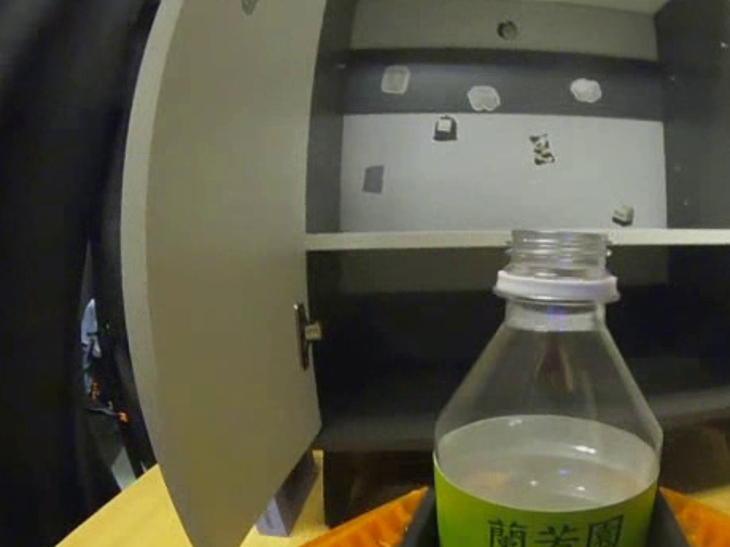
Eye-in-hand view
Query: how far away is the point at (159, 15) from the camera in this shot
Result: 20.6 cm
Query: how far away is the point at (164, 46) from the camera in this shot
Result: 20.7 cm
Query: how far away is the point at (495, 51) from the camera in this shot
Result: 66.6 cm
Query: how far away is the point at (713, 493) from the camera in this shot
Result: 40.9 cm
